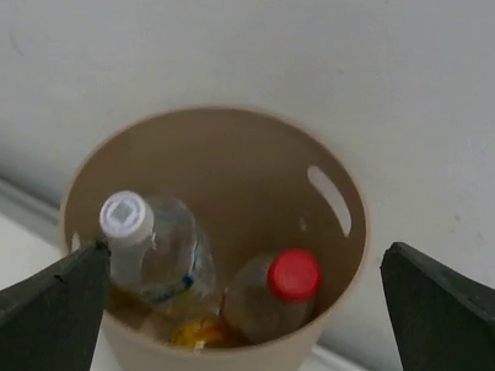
[request] If a gradient fades the image to black at its top edge, which of the white cap located at (127, 220) or the bottle located at (268, 300) would be dimmed more?
[reply] The white cap
[request] Suppose a gust pushed the white cap located at (127, 220) rightward in the camera's view. Would that bring it nearer to the bottle located at (268, 300) side to side?
[reply] Yes
[request] To close the horizontal gap between the white cap located at (127, 220) and the gripper by moving only the gripper, should it be shifted right or left?
[reply] Left
